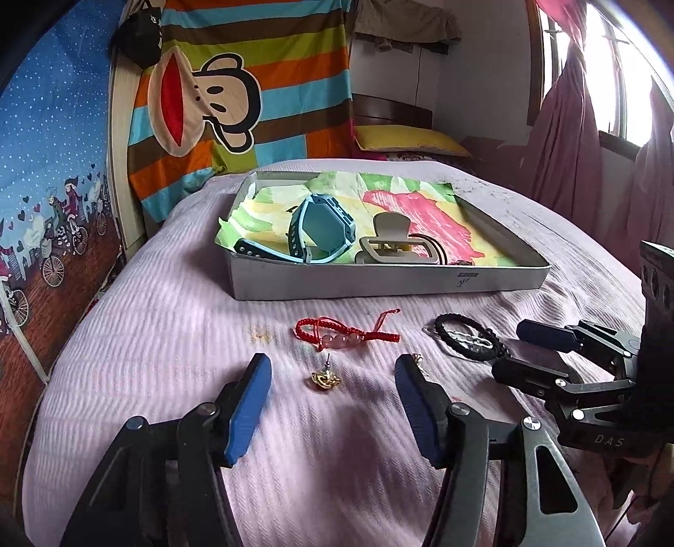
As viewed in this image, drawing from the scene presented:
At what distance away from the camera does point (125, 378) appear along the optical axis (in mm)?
85

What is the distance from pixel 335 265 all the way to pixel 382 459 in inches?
4.54

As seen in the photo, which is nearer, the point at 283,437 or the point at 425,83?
the point at 283,437

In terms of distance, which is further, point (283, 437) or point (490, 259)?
point (490, 259)

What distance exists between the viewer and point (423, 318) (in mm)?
189

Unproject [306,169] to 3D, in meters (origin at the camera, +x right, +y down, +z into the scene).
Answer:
(-0.052, -0.243, 0.468)

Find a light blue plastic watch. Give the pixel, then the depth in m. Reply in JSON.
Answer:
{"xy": [320, 227], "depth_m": 0.216}

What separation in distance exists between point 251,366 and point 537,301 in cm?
28.8

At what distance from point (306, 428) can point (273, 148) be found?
1474 mm

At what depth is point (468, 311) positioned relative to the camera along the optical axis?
0.213 meters

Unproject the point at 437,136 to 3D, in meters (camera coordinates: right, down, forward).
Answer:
(0.595, -0.898, 1.196)

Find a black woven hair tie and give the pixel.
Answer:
(468, 341)

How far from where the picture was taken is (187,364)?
10.6 centimetres

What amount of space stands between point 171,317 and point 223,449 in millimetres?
95

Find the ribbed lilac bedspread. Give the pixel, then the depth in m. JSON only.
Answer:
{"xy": [160, 337], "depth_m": 0.113}

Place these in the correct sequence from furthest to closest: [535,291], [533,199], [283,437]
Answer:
[533,199]
[535,291]
[283,437]

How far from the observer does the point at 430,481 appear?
0.261 ft

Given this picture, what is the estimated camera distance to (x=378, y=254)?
0.181 meters

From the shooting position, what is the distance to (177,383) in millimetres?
94

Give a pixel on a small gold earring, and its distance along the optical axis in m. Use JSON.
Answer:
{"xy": [325, 379], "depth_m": 0.123}

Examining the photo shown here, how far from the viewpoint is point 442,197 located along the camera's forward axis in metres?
0.394

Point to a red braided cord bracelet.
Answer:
(337, 335)
